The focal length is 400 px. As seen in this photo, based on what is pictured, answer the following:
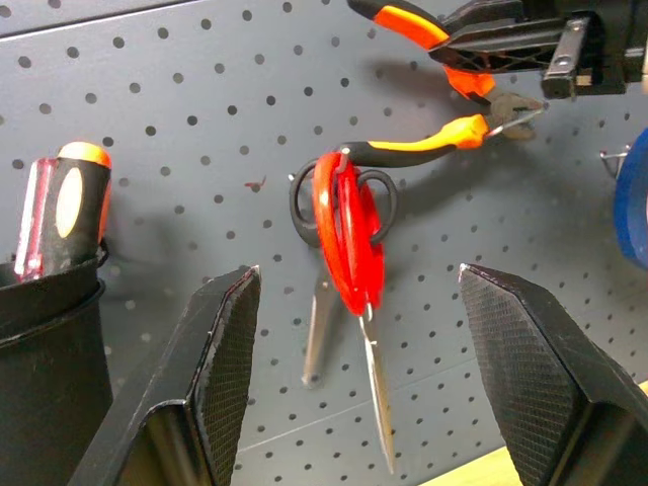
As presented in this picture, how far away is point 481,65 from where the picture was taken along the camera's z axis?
20.3 centimetres

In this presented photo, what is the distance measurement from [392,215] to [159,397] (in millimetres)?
198

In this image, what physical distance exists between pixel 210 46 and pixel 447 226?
198 mm

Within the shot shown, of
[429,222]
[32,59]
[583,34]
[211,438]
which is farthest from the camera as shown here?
[429,222]

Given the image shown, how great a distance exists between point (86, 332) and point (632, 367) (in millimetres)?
452

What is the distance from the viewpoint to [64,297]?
0.16 meters

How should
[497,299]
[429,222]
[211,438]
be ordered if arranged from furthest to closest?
1. [429,222]
2. [497,299]
3. [211,438]

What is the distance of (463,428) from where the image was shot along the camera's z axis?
34.3 cm

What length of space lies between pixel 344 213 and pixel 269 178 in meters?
0.07

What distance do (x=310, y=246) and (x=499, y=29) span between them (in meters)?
0.16

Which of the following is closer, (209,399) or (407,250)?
(209,399)

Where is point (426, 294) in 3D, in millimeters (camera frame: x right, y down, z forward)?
(80, 38, 302)

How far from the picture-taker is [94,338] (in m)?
0.18

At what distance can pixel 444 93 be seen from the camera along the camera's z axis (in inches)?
10.54

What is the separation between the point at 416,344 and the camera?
311 millimetres

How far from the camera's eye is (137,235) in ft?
0.80

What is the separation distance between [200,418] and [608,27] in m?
0.21

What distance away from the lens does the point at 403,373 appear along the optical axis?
1.034 ft

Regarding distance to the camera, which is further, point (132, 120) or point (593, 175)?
point (593, 175)

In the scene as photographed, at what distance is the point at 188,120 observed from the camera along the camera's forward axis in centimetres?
23.7

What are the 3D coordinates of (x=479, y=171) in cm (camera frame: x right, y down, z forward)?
(11.5, -5.3, 28.7)

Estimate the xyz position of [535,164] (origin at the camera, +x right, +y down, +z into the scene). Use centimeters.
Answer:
(16.1, -6.0, 29.7)

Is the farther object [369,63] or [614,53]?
[369,63]
